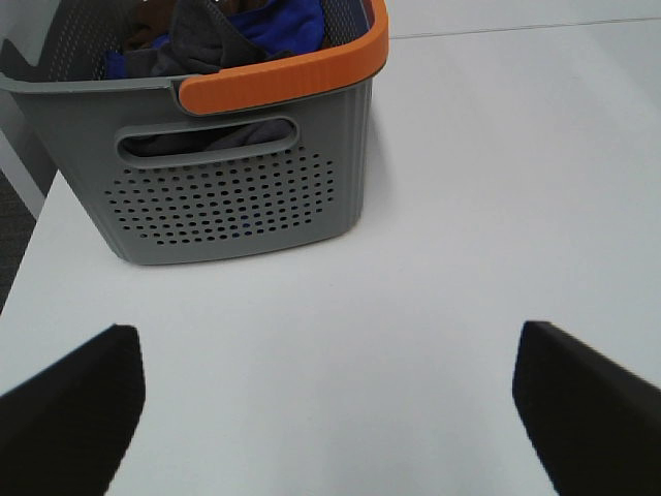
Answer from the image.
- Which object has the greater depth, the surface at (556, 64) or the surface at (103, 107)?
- the surface at (556, 64)
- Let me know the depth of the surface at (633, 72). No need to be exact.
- 0.63 metres
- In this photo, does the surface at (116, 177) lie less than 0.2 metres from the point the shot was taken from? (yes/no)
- no
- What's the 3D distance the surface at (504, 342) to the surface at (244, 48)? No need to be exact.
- 0.33 metres
